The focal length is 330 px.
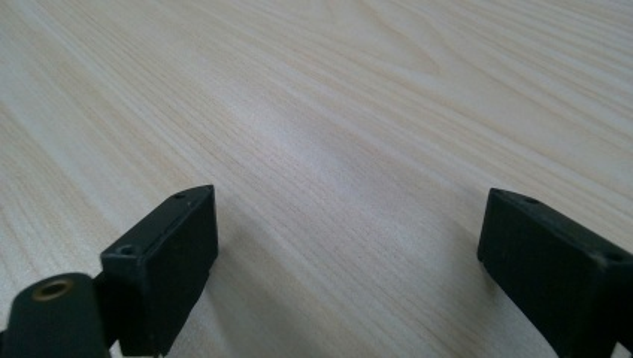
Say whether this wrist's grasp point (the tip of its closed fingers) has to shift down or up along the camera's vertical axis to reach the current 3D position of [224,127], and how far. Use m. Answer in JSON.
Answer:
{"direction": "up", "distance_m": 0.027}

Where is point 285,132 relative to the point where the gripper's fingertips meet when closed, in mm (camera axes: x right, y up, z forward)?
(-20, 25, 14)

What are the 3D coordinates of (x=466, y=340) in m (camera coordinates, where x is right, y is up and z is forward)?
(0.043, -0.047, 0.093)

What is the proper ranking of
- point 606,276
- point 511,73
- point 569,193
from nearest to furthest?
point 606,276, point 569,193, point 511,73

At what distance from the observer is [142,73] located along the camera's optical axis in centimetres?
14.1

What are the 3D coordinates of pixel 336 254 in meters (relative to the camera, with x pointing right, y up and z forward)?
(0.007, -0.024, 0.104)

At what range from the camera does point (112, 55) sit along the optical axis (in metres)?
0.147

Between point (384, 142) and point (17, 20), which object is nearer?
point (384, 142)

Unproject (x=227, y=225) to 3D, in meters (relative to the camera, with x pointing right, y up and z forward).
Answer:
(-0.030, -0.016, 0.109)

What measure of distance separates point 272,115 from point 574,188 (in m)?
0.114

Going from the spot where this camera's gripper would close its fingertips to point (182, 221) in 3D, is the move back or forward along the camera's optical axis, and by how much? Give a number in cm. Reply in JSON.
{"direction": "back", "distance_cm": 4.5}

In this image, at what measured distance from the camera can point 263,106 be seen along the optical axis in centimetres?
13.2

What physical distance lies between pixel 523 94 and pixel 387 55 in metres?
0.059

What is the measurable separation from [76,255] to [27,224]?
2.3 centimetres

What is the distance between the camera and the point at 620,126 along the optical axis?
0.127 m

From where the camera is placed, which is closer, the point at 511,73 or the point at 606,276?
the point at 606,276

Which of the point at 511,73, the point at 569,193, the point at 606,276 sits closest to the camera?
the point at 606,276

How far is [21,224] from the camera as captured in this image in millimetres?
108

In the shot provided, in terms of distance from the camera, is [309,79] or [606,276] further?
[309,79]

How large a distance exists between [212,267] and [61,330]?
0.198 feet

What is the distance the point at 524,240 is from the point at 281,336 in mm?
68

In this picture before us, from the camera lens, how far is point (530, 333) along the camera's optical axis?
0.094 m

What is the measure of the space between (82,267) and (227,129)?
66 mm

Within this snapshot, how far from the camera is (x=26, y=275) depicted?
3.94 inches

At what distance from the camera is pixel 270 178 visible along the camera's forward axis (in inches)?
4.60

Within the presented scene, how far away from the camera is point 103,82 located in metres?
0.139

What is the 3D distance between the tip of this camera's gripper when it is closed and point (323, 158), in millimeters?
17
